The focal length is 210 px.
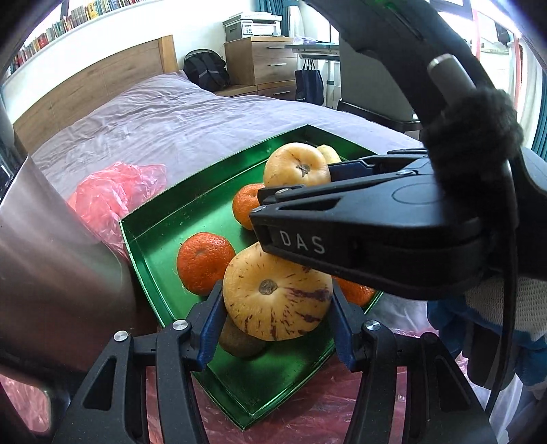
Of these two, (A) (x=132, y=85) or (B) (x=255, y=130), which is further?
(A) (x=132, y=85)

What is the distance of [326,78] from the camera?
1402mm

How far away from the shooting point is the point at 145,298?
0.146 m

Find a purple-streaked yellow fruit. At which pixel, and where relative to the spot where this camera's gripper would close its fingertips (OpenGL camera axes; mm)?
(277, 293), offset (1, 8, 43)

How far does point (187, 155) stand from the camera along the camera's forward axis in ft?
1.015

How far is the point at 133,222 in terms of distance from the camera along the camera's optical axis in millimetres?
193

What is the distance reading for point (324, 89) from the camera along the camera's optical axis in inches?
58.03

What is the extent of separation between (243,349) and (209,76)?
5.429 feet

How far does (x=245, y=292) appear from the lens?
9.0cm

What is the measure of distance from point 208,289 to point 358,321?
10.5 centimetres

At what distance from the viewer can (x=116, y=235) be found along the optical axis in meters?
0.175

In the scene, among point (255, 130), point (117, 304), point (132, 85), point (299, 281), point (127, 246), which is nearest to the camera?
point (299, 281)

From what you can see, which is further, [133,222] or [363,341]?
[133,222]

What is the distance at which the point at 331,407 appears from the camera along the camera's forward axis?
0.087 meters

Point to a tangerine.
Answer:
(204, 263)

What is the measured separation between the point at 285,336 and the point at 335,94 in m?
1.917

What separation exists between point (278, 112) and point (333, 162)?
0.982ft

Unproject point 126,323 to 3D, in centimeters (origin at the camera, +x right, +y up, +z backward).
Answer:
(-10.7, -6.7, -11.4)

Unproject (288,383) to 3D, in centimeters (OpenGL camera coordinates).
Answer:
(0.9, -10.0, -11.2)

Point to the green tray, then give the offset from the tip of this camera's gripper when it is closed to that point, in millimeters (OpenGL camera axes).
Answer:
[154,239], offset (-129, 26, -70)
